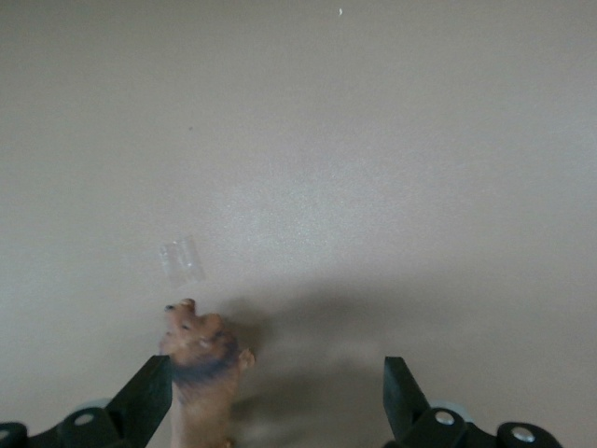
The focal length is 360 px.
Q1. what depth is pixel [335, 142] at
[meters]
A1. 0.231 m.

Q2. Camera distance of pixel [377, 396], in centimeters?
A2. 21.8 cm.

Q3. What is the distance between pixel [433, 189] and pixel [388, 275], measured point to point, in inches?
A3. 2.4 in.

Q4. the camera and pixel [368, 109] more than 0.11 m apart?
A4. Yep.

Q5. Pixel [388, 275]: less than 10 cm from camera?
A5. Nope.

